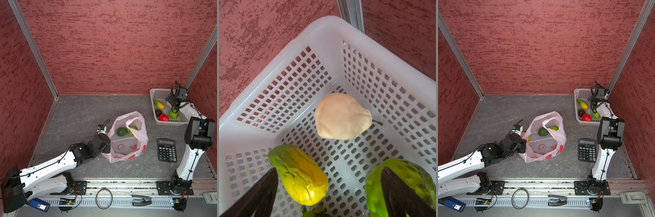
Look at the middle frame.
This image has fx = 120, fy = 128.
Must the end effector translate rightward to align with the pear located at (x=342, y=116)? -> Yep.
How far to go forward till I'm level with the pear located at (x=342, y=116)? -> 8.1 cm.
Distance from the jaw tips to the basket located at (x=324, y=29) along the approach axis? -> 13.7 cm.
